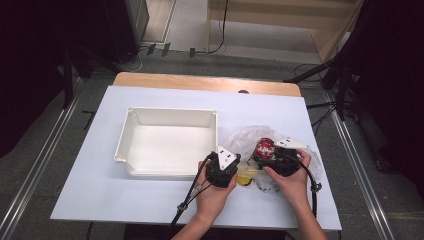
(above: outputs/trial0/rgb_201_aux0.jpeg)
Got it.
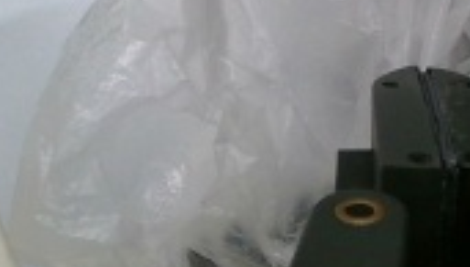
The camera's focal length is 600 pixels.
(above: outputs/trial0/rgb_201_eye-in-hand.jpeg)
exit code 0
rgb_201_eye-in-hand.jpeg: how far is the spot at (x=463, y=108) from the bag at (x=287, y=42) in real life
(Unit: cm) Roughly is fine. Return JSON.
{"estimate_cm": 4}

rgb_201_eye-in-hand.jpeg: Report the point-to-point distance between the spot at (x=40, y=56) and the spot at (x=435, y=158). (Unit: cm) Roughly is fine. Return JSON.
{"estimate_cm": 16}

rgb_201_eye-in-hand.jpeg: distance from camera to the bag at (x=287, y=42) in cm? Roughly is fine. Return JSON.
{"estimate_cm": 12}

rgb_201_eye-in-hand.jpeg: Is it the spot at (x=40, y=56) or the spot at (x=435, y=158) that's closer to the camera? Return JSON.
{"estimate": "spot at (x=435, y=158)"}

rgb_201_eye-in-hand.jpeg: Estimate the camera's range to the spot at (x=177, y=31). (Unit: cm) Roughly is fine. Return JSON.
{"estimate_cm": 13}

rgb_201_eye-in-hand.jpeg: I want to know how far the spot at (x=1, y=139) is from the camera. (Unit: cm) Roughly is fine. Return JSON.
{"estimate_cm": 19}

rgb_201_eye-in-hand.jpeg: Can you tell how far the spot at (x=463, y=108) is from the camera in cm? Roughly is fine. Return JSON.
{"estimate_cm": 9}

